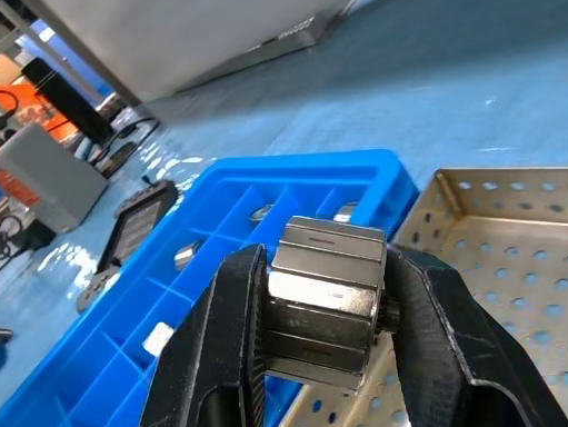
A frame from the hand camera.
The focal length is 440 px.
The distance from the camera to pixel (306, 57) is 636 mm.
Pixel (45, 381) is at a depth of 323 mm.
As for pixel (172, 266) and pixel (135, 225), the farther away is pixel (135, 225).
